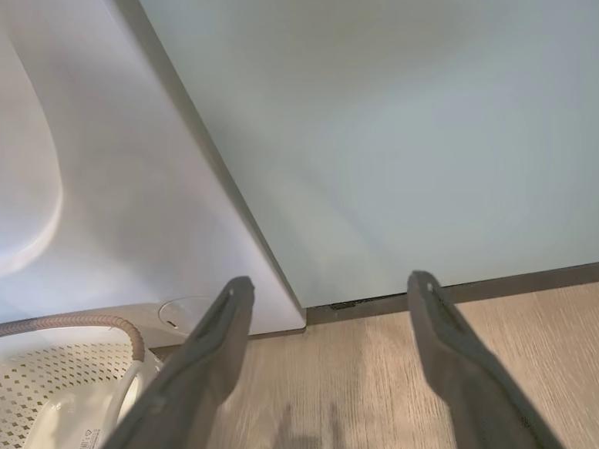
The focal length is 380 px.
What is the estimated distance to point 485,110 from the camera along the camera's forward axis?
0.252m

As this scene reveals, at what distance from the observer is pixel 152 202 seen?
12.61 inches

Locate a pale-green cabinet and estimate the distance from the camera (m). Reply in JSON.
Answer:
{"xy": [456, 115], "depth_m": 0.255}

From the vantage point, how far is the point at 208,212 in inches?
12.92

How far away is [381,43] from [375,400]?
0.384 meters

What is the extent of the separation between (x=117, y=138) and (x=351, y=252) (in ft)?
0.722

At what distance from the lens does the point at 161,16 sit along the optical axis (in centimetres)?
21.4

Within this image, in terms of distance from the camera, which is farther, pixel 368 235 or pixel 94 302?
pixel 94 302

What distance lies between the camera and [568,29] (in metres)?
0.211

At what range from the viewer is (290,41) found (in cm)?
22.2

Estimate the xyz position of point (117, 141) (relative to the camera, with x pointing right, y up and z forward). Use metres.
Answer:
(-0.126, 0.058, 0.274)

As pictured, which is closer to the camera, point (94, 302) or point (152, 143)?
point (152, 143)

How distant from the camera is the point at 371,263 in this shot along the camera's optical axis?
385 mm

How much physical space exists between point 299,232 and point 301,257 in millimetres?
37

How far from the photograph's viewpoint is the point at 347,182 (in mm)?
301

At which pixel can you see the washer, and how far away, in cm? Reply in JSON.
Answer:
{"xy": [93, 191], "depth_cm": 31.1}

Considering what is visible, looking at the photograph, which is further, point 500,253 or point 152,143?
point 500,253

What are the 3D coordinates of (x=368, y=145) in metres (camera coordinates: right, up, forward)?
(0.050, 0.058, 0.274)

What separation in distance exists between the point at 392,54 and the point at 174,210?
0.690 ft
